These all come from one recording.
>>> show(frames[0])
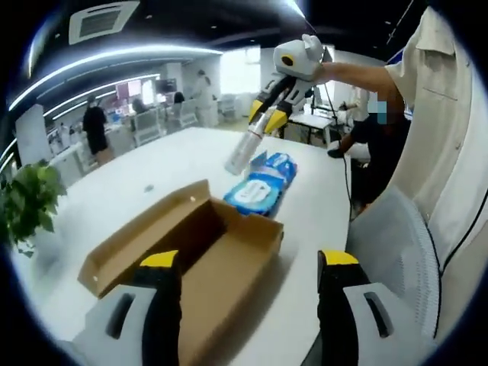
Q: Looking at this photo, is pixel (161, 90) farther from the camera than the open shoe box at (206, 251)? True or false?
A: true
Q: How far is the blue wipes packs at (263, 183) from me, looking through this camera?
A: Its depth is about 17.6in.
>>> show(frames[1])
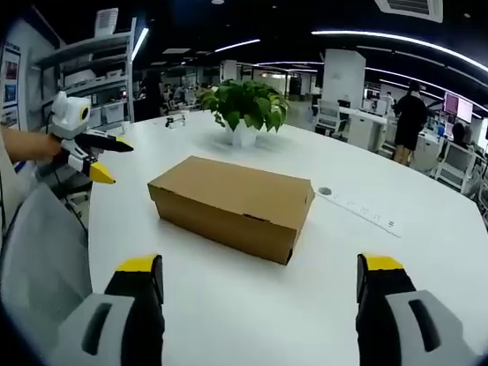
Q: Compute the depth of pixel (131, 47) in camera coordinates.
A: It's roughly 57.8in from the lens.
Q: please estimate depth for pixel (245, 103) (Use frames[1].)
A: It's 26.5in away.
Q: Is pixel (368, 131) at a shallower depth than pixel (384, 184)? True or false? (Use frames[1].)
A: false
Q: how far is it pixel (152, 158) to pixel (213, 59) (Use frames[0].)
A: Straight line: 233.2in.
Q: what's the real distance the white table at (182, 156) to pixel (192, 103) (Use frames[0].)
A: It comes to 109.4in.
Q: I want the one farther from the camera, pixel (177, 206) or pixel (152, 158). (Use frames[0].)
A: Pixel (152, 158) is further.
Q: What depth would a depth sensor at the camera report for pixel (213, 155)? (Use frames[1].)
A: Pixel (213, 155) sits about 28.1in away.
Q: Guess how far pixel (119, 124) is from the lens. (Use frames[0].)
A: Pixel (119, 124) sits about 80.3in away.
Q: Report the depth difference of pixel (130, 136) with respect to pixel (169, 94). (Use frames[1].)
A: Depth difference is -168.1in.
